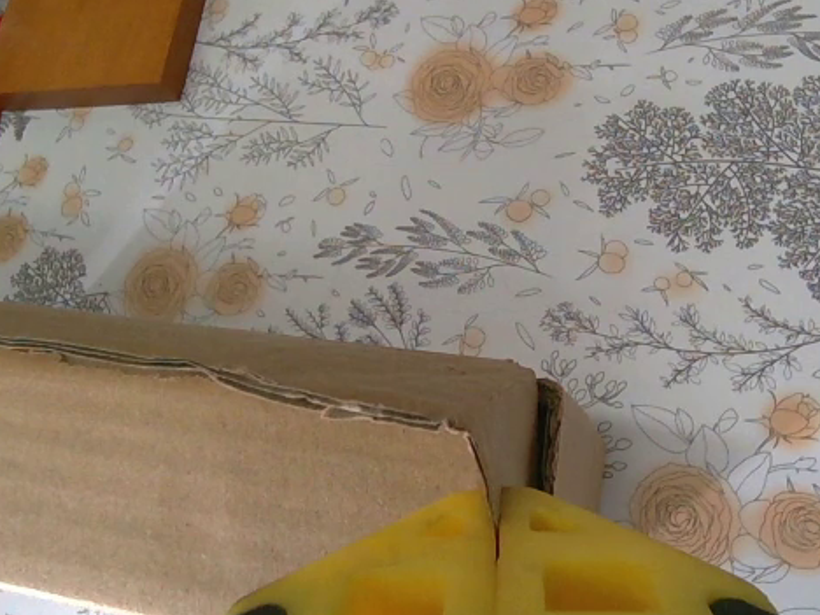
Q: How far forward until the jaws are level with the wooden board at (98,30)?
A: About 32.6 cm
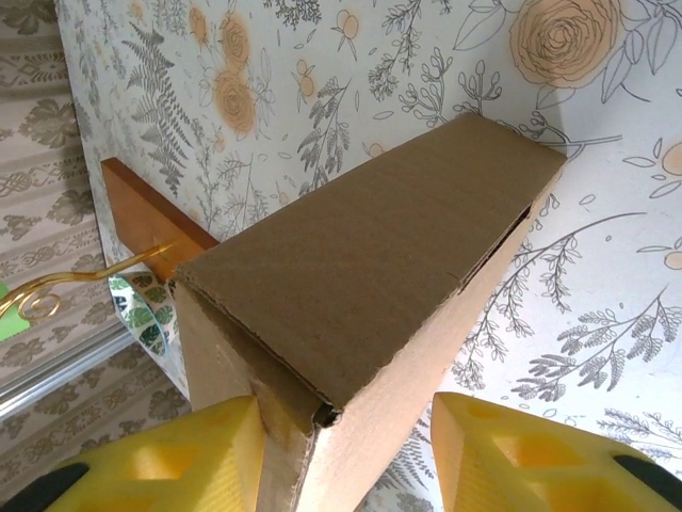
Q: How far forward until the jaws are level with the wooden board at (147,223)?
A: About 36.5 cm
